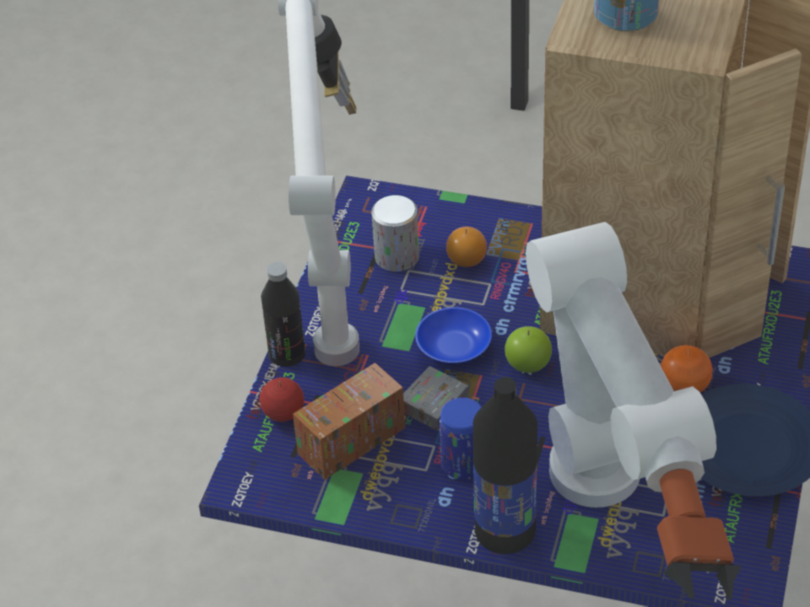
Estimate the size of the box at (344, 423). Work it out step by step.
True size ≈ 18.6 cm
Edge pixels: (298, 453), (401, 387)
Size in the image = √((401 − 298)² + (453 − 387)²) = 122 px
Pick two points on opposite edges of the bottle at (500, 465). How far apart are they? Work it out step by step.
True size ≈ 8.5 cm
Edge pixels: (473, 465), (536, 465)
Size in the image = 536 − 473 = 63 px
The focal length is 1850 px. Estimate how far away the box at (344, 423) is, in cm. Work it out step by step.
Depth = focal length × true size / size in the image = 1850 × 18.6 / 122 = 282.0 cm
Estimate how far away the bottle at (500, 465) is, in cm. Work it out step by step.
Depth = focal length × true size / size in the image = 1850 × 8.5 / 63 = 249.6 cm
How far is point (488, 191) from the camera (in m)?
4.414
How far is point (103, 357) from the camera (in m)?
4.081
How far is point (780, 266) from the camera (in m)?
2.975
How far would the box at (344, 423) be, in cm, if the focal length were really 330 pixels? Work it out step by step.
Depth = focal length × true size / size in the image = 330 × 18.6 / 122 = 50.3 cm
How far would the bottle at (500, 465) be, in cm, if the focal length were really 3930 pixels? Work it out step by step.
Depth = focal length × true size / size in the image = 3930 × 8.5 / 63 = 530.2 cm
